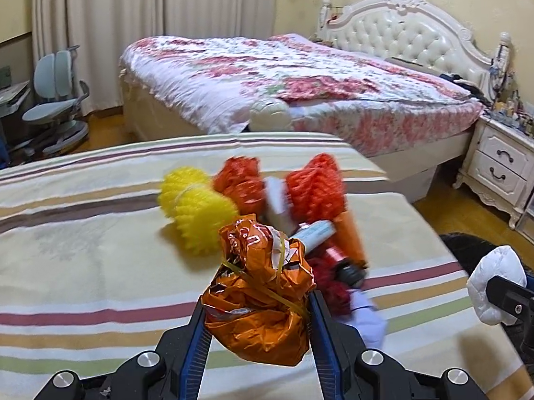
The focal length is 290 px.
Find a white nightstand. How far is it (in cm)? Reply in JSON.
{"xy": [504, 162], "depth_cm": 128.1}
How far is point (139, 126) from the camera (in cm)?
176.5
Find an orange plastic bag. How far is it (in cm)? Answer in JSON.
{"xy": [254, 301], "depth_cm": 10.6}
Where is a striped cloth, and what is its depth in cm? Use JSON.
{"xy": [43, 268], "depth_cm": 21.3}
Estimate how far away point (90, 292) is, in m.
0.20
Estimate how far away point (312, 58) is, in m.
1.44
